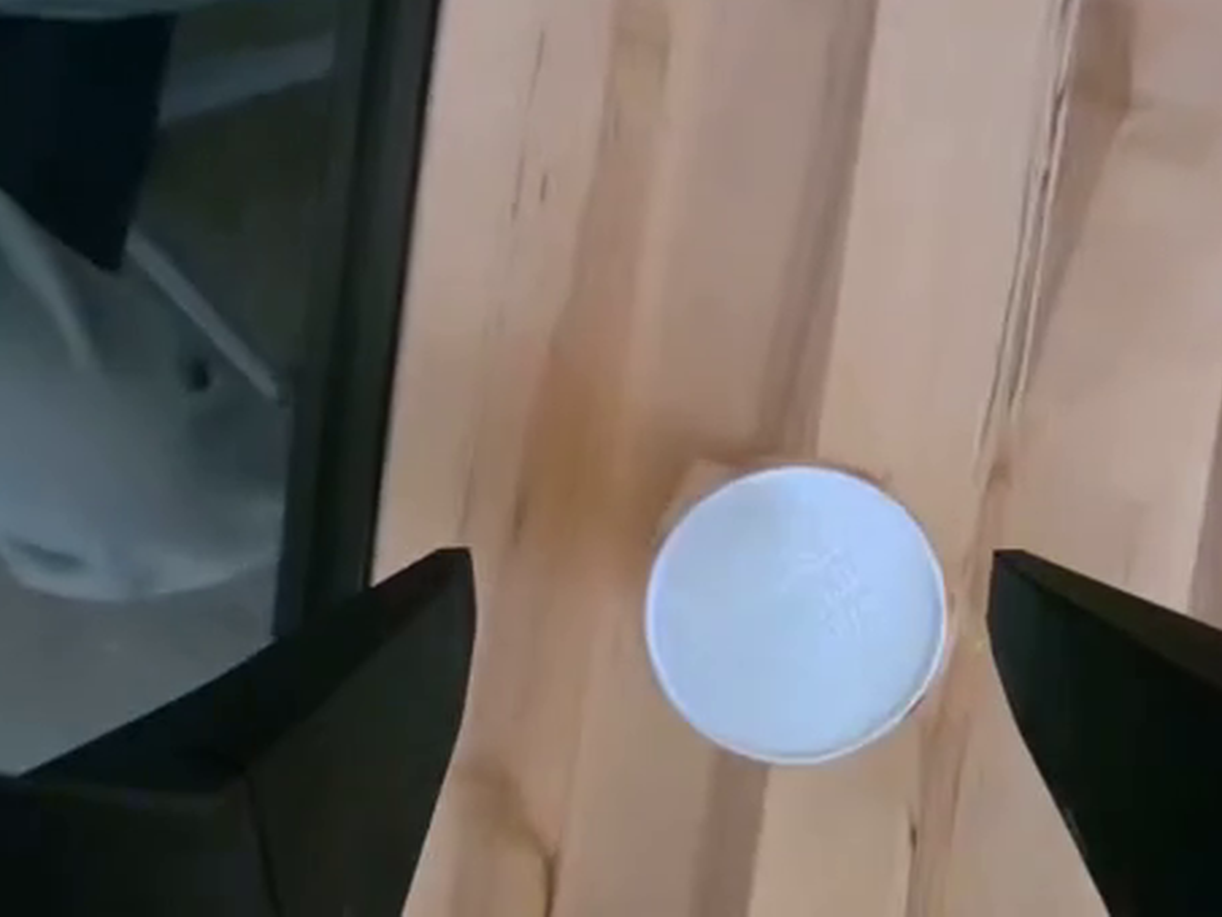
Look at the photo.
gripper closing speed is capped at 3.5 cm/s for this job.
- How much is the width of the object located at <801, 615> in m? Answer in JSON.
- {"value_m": 0.045}
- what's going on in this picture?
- a round white object sits on a wooden surface between two dark gripper fingers, with a dark edge and some blurry pale shapes off to the left.
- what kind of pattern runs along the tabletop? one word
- woodgrain
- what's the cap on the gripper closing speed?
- 3.5 cm/s
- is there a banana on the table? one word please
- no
